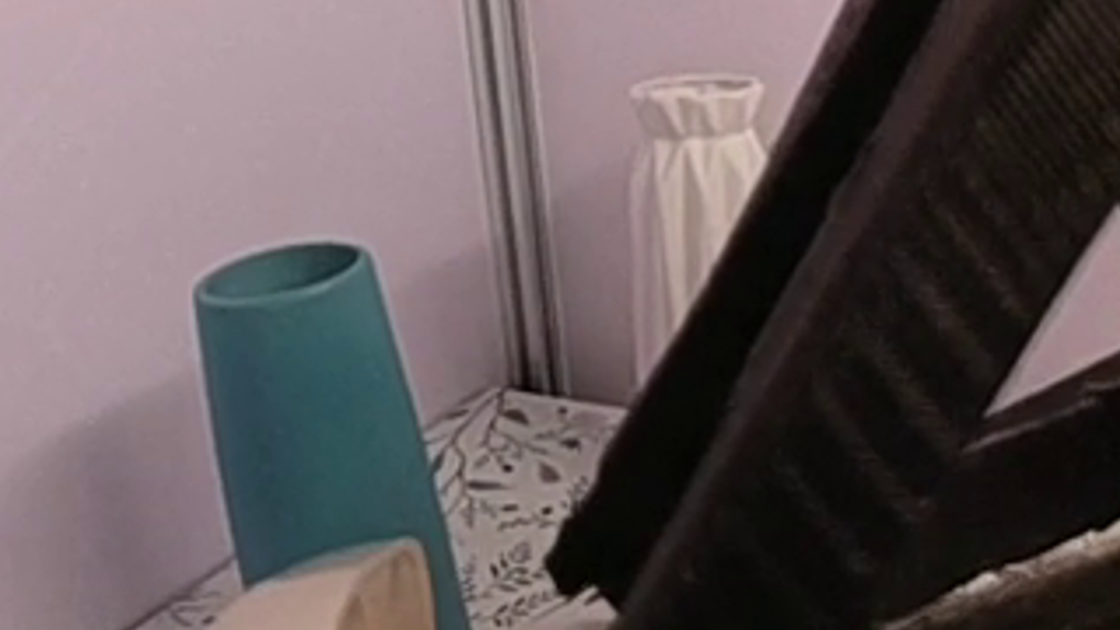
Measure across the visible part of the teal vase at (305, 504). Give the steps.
Real size ≈ 8.4 cm
Opposite edges: (231, 523), (431, 473)
Apparent size = √((431 − 231)² + (523 − 473)²) = 206 px
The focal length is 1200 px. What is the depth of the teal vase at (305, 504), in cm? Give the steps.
Distance from the camera = focal length × real size / apparent size = 1200 × 8.4 / 206 = 48.9 cm
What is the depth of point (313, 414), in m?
0.443
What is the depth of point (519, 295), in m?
0.873
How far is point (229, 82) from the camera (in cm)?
62.5
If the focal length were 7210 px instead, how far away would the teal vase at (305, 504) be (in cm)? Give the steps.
Distance from the camera = focal length × real size / apparent size = 7210 × 8.4 / 206 = 294.0 cm
